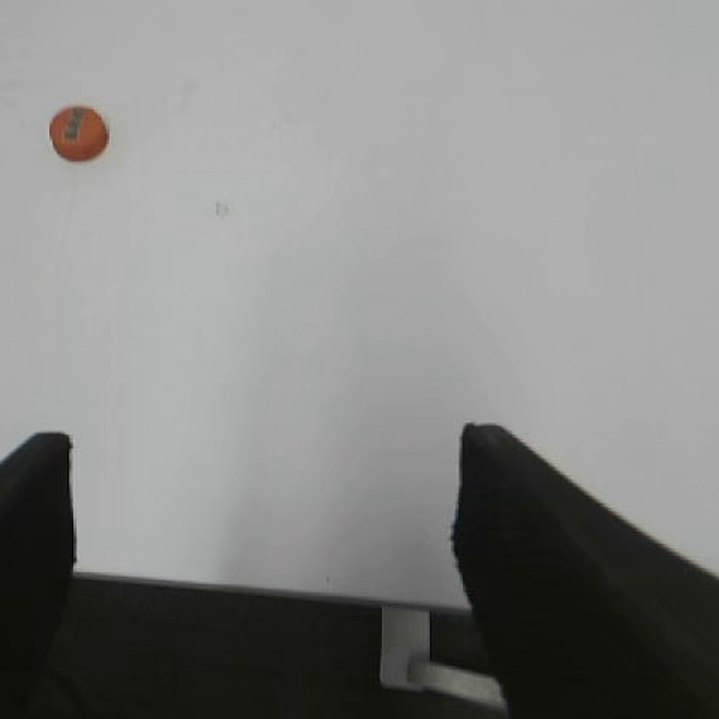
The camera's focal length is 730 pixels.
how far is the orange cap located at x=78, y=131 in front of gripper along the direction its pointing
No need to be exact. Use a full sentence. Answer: Counting only the direction the gripper points, the orange cap located at x=78, y=131 is ahead of the jaw tips by 11 inches.
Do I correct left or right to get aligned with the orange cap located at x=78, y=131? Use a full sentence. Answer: To grasp the orange cap located at x=78, y=131, the jaws have to slide left.
